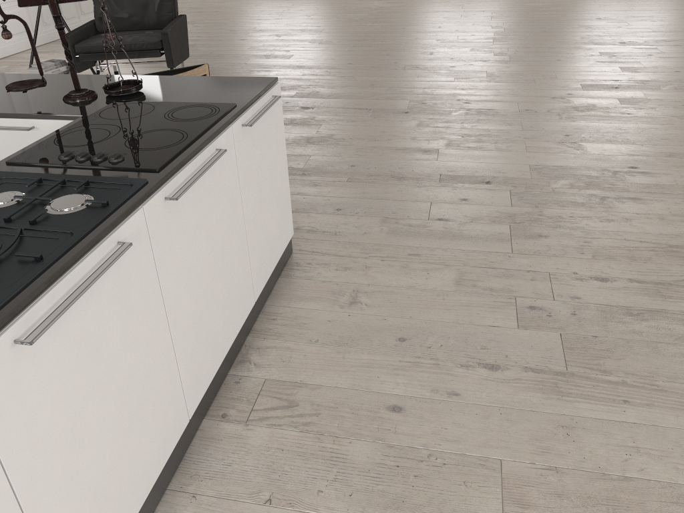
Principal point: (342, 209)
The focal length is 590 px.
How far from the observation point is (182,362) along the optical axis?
71.1 inches

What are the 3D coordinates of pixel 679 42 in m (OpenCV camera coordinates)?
(3.83, -1.89, 6.70)

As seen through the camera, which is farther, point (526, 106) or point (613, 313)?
point (526, 106)

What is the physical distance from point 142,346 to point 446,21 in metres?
7.83

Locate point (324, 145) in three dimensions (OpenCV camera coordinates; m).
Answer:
(-0.12, -0.46, 4.26)

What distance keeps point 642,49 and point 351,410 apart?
238 inches

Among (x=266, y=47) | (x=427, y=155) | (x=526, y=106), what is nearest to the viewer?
(x=427, y=155)

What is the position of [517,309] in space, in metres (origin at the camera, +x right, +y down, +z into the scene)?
(0.74, 0.42, 2.48)

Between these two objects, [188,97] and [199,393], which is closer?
[199,393]

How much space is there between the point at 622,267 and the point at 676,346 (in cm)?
55

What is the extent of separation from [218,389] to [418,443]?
0.74 meters

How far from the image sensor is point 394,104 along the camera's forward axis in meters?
5.07

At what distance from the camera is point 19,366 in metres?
1.13

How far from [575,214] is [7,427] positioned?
2.85m

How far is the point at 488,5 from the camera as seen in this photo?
9.53 metres

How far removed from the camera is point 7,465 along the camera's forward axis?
1111 mm

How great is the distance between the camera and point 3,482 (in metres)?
1.10

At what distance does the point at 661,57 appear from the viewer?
6.14 m

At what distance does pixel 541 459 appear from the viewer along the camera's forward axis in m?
1.81

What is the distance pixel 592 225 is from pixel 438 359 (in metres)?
1.36

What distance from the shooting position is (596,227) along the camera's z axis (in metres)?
3.06

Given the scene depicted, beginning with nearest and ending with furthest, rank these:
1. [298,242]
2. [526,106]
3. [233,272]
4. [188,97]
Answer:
[233,272]
[188,97]
[298,242]
[526,106]

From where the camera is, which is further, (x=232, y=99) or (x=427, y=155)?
(x=427, y=155)
